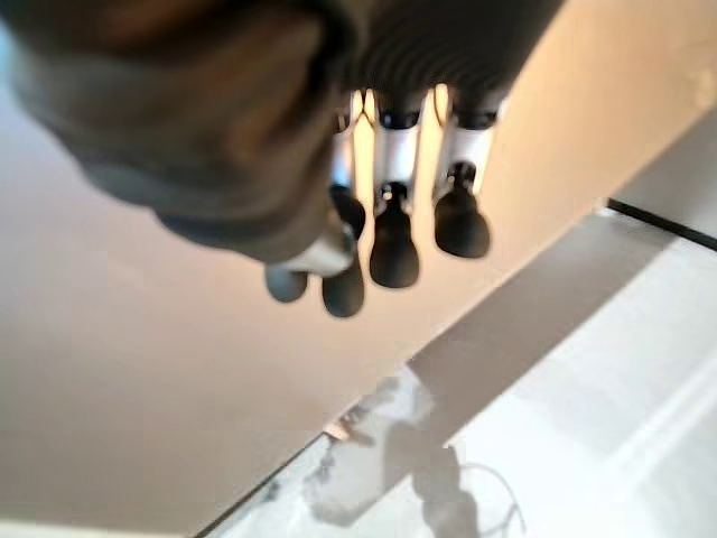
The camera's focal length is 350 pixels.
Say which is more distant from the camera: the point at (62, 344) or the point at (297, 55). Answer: The point at (62, 344)
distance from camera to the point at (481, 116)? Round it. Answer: 4 inches
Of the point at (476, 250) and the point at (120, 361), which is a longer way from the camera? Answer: The point at (120, 361)
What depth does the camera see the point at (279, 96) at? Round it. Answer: 2 inches
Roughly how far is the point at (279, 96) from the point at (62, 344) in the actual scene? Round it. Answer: 21 inches
